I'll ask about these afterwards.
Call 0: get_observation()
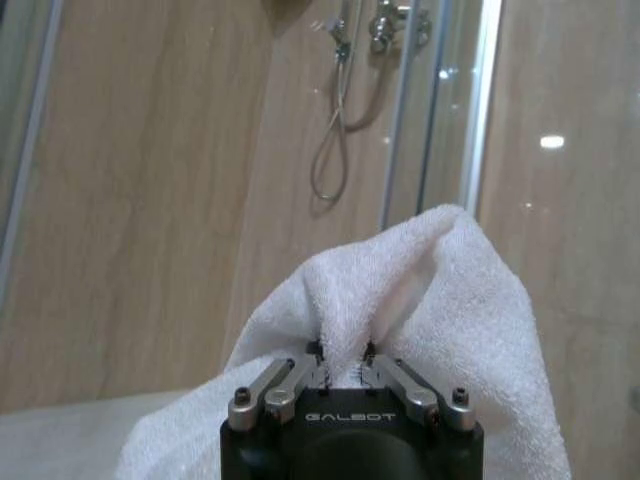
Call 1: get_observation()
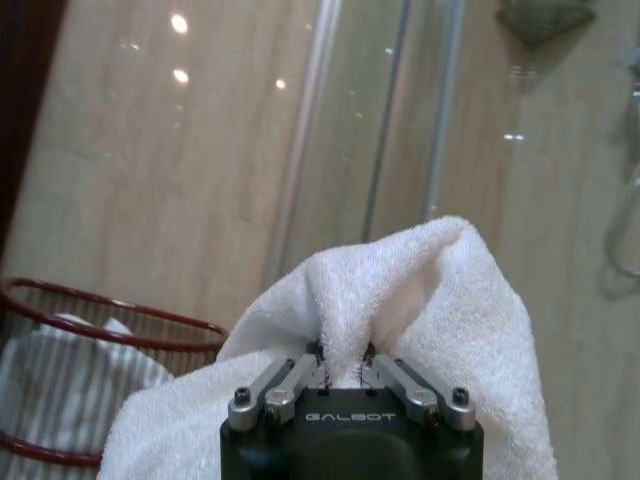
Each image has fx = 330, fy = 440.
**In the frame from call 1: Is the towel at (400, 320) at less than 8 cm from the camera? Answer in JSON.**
{"estimate": false}

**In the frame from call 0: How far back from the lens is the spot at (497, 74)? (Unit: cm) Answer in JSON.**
{"estimate_cm": 87.4}

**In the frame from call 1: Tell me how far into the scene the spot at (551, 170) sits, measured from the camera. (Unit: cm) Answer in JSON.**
{"estimate_cm": 106.0}

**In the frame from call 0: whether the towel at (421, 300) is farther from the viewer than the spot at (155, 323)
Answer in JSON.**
{"estimate": false}

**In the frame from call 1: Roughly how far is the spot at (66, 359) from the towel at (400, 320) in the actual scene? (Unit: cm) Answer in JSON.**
{"estimate_cm": 51.8}

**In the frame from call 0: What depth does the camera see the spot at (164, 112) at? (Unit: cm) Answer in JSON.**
{"estimate_cm": 107.5}

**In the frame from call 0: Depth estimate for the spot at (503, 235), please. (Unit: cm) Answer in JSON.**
{"estimate_cm": 80.9}

